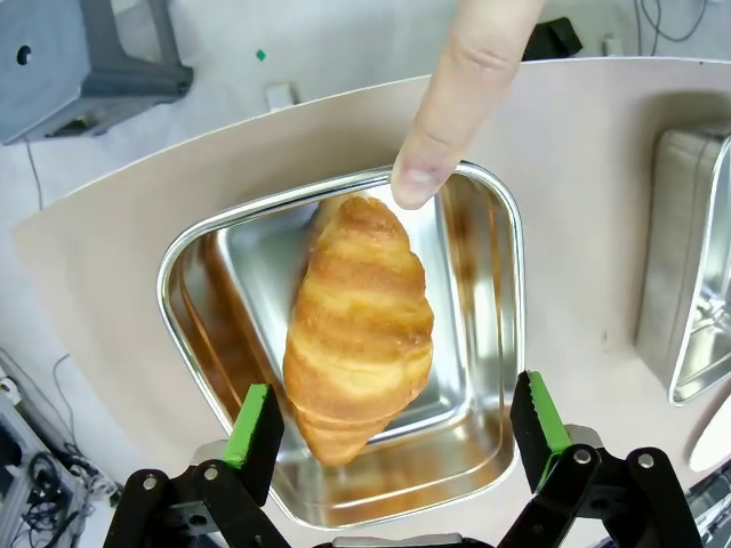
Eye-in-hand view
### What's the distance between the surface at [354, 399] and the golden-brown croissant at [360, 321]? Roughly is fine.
3 cm.

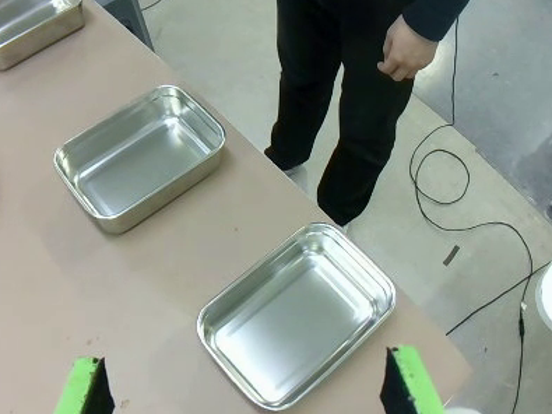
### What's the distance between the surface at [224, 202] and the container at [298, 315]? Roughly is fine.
16 cm.

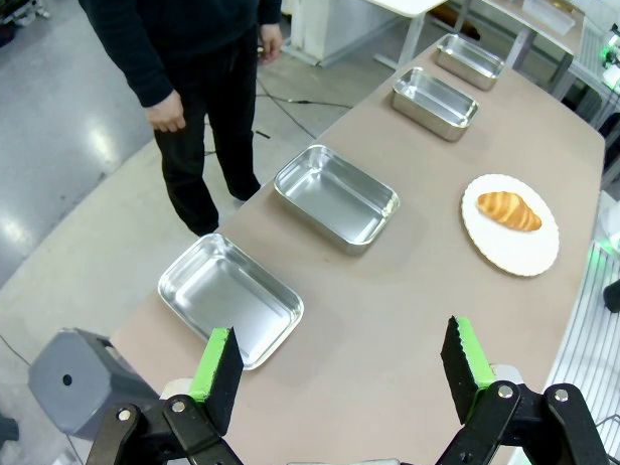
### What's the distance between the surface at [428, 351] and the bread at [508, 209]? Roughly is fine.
31 cm.

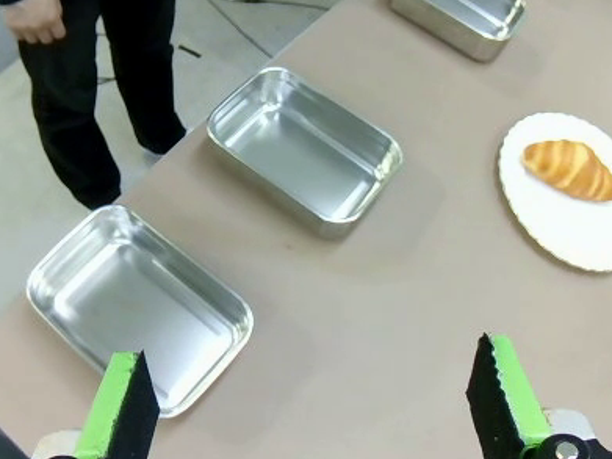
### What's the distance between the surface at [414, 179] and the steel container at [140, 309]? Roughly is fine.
33 cm.

